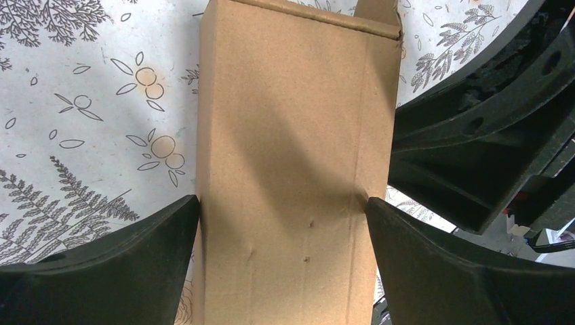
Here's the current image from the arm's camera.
### gripper axis vs the cardboard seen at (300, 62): inside 0.03 meters? Answer in JSON.
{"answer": false}

### find the forward offset of the cardboard from the fingertips along the tool axis
Measure in meters. Answer in JSON.
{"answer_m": 0.033}

